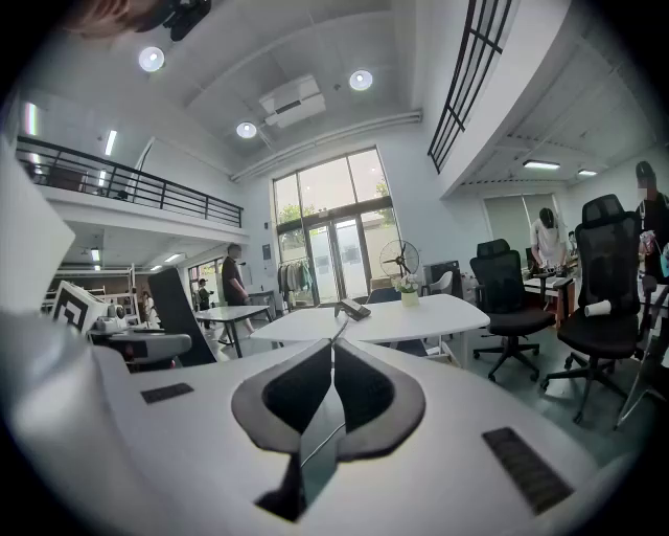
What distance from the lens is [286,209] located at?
4.738 m

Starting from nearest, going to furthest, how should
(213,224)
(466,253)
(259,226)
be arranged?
1. (466,253)
2. (213,224)
3. (259,226)

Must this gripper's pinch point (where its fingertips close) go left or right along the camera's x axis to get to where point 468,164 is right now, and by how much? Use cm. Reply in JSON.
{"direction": "right", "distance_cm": 219.1}

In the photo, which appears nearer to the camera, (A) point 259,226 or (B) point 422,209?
(B) point 422,209

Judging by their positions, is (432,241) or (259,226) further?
(259,226)

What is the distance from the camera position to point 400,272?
306.0 centimetres

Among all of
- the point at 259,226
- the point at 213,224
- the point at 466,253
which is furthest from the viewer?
the point at 259,226

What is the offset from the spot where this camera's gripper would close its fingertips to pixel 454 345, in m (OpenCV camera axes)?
(1.559, 1.035, 1.524)

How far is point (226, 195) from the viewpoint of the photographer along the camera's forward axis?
14.320 feet

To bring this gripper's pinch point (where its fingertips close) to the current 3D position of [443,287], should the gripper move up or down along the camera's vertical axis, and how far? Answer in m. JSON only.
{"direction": "down", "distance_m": 0.248}

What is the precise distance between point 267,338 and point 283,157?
16.672 feet

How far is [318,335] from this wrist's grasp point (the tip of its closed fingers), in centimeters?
67.6

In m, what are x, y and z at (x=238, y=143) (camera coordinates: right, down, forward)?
(-3.266, -4.032, 4.155)

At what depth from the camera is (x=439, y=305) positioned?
77.0 centimetres

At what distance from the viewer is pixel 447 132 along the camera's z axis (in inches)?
90.28

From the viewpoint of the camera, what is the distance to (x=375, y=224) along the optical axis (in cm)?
403.2

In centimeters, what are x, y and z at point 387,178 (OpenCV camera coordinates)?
(135.4, -216.3, 370.0)

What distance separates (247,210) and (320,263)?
3153 mm

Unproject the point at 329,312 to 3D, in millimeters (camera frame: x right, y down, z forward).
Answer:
(-35, 356, 1093)

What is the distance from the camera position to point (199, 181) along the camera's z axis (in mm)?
3396

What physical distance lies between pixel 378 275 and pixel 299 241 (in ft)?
8.013

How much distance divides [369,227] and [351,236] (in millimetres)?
521

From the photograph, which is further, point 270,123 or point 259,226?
point 259,226

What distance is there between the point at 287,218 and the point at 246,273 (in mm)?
2196

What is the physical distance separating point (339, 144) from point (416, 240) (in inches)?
136.20

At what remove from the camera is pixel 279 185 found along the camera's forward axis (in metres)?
4.888

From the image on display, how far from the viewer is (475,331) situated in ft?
6.016
